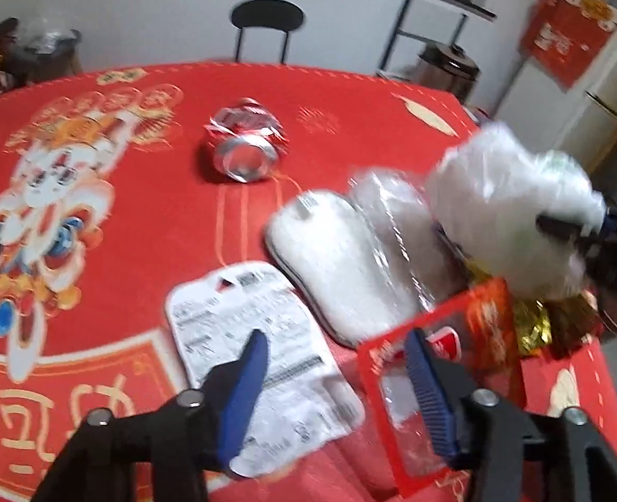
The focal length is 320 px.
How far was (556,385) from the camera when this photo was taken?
260mm

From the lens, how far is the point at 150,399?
20.9 centimetres

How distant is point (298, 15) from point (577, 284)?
1061 millimetres

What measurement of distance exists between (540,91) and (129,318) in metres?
1.91

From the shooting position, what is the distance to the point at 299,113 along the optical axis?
17.94 inches

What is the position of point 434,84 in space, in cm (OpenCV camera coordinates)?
(51.0, -70.1, 114.1)

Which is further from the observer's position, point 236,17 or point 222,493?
point 236,17

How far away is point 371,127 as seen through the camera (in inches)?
18.48

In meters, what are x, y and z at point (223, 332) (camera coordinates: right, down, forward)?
(-0.068, 0.063, 0.243)

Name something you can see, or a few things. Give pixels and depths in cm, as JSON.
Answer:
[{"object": "white card", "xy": [294, 405], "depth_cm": 19.6}, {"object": "red packet", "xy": [490, 326], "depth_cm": 20.9}]

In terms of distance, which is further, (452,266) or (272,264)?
(272,264)

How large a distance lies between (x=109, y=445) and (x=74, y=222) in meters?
0.32

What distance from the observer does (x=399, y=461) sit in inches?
6.71

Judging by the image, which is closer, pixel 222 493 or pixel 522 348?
pixel 222 493

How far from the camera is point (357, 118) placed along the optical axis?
1.563 feet

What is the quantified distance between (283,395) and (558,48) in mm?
1884

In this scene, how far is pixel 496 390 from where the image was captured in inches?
8.12

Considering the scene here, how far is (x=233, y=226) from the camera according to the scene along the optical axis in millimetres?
316
